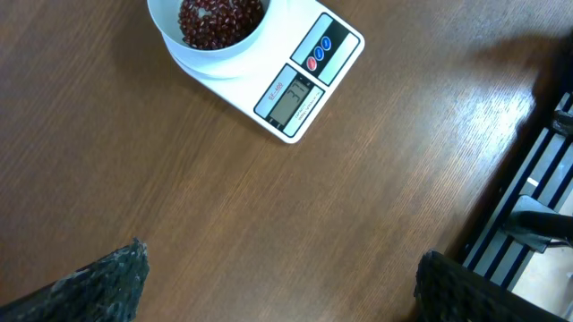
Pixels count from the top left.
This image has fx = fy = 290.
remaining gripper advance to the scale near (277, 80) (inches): 10.5
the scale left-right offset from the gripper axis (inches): left 0.4
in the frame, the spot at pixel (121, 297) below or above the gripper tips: below
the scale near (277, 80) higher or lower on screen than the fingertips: higher
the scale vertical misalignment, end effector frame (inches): up 0.4
